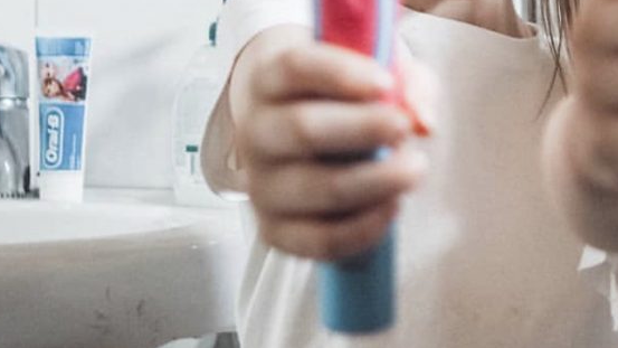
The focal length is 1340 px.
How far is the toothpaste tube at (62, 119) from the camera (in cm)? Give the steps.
Edges: (62, 36), (62, 201)
Physical size ≈ 12.1 cm
Size in the image = 201 - 36 = 165 px
Distance = focal length · physical size / size in the image = 1340 · 12.1 / 165 = 98.3 cm
